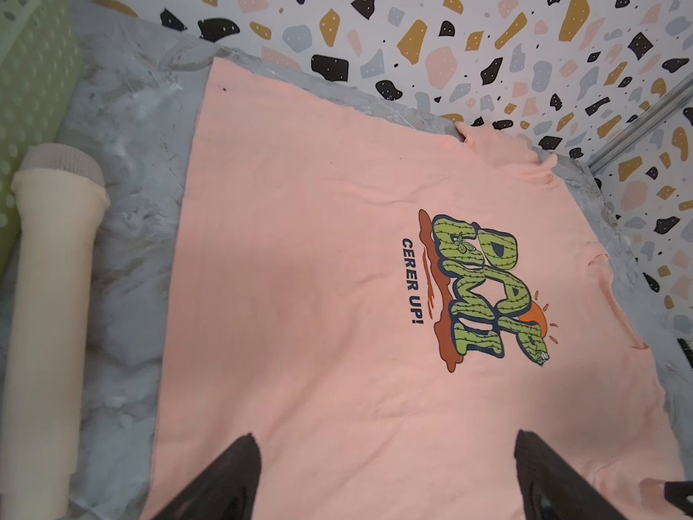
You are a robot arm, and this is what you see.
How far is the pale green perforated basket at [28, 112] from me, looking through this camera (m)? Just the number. 0.222
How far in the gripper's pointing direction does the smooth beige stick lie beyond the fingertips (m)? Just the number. 0.149
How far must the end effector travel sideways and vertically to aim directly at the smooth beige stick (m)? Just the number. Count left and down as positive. +0.221, -0.041
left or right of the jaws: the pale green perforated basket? left
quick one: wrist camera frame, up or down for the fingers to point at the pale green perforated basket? up
